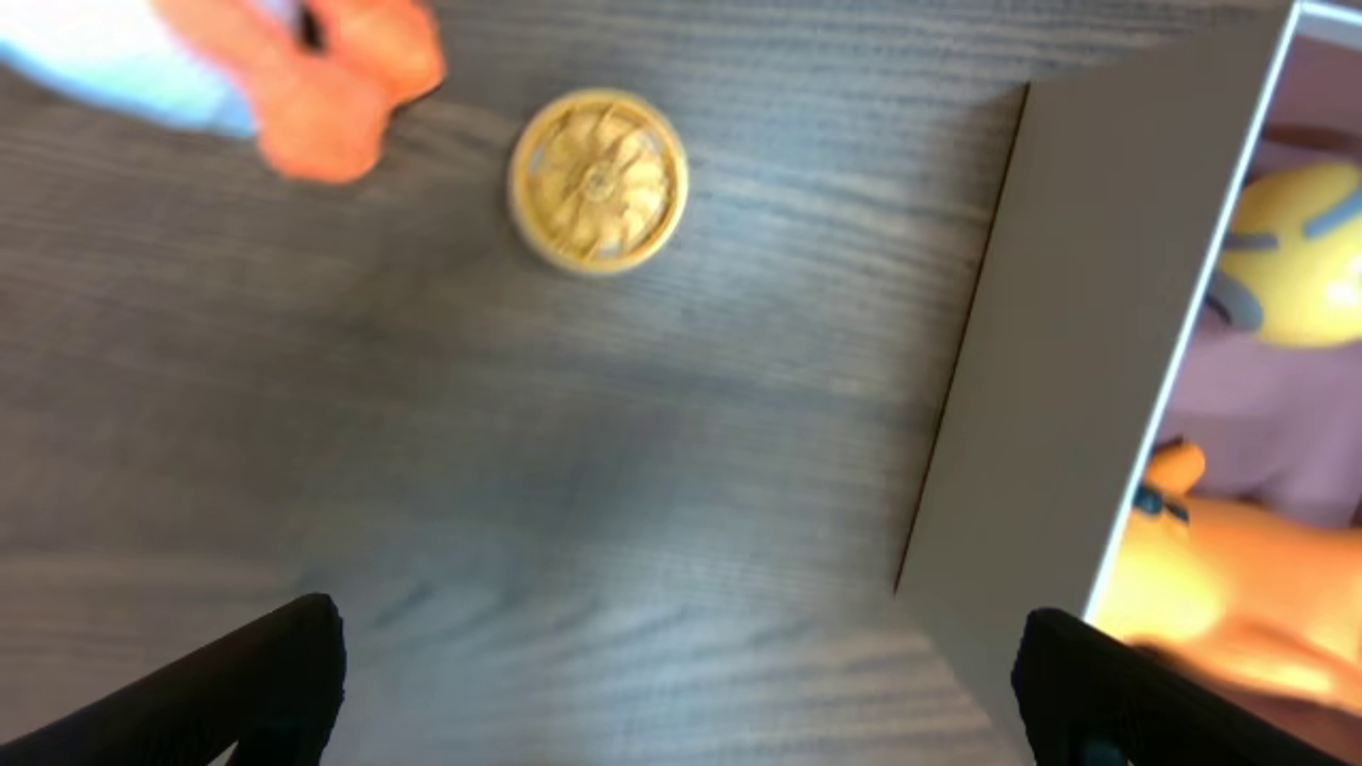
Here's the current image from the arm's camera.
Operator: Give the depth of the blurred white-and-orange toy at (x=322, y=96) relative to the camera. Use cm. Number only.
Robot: 16.4
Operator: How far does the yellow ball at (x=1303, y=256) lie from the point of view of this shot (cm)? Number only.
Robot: 19.9
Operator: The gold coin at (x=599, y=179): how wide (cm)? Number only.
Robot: 5.1
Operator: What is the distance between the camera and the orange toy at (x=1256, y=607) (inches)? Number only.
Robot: 8.3
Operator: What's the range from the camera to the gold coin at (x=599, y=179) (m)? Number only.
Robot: 0.197
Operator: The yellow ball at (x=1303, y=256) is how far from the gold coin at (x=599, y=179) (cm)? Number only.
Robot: 20.6
